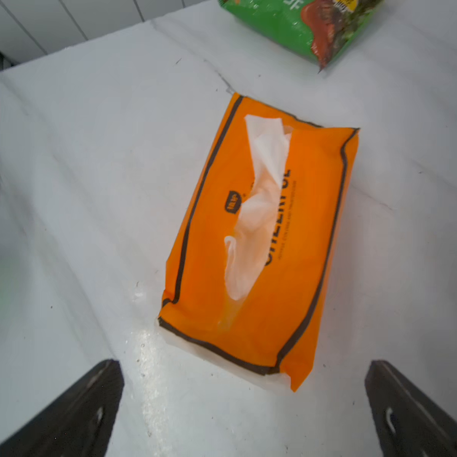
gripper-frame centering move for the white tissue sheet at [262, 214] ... 8 millimeters right and 35 millimeters up
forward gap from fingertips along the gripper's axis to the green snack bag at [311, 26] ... 237 millimeters
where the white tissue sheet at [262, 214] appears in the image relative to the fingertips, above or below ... above
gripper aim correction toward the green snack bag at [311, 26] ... 62 millimeters right and 141 millimeters up
